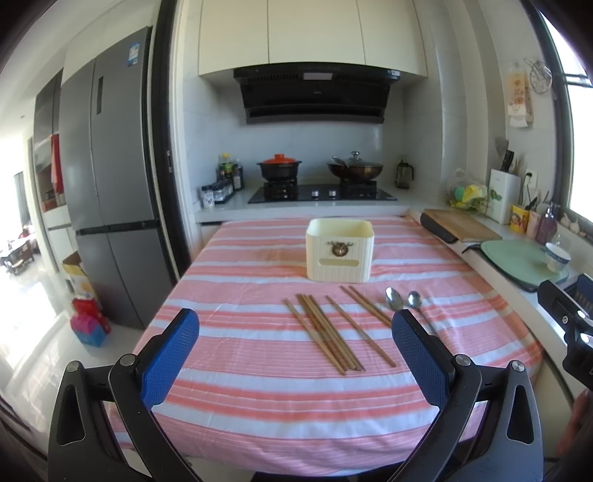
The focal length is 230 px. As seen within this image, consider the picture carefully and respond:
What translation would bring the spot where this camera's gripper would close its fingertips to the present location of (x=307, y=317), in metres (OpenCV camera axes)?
(0.027, 0.113, 0.324)

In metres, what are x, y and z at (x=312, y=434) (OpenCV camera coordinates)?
(0.024, 0.251, 0.226)

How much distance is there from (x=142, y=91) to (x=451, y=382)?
4.080ft

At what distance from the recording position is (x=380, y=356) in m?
0.345

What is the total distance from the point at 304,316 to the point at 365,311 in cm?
13.0

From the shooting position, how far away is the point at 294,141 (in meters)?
1.410

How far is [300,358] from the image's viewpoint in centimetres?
35.9

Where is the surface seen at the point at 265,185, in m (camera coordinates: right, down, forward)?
(-0.156, -0.322, 1.208)

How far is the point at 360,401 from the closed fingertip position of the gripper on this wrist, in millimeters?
255

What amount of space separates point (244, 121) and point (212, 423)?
1564 mm

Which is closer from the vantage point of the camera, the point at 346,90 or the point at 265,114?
the point at 346,90

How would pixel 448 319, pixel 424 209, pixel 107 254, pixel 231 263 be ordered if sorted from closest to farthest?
pixel 448 319, pixel 231 263, pixel 424 209, pixel 107 254

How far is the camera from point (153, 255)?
3.404ft

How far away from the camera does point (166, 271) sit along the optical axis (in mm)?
1075

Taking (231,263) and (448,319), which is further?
(231,263)

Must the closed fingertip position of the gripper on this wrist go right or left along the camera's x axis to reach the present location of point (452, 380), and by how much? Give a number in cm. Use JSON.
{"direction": "right", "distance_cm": 5.6}

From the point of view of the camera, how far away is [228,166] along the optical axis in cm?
133.5

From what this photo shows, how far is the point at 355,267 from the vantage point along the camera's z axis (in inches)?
21.06

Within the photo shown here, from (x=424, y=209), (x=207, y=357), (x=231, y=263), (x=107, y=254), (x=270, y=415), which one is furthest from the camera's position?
(x=107, y=254)

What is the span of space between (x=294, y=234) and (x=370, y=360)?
0.580m

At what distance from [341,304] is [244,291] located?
0.765 ft

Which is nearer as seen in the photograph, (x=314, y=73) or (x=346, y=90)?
(x=314, y=73)

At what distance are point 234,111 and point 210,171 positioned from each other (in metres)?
0.483

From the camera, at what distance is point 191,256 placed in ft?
3.368

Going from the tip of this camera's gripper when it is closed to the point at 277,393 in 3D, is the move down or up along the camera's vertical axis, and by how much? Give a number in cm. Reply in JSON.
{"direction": "down", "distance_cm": 18.9}

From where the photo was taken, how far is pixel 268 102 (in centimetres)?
116.4

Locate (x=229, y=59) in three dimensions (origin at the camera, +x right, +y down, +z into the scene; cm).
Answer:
(-33.5, -96.3, 86.0)
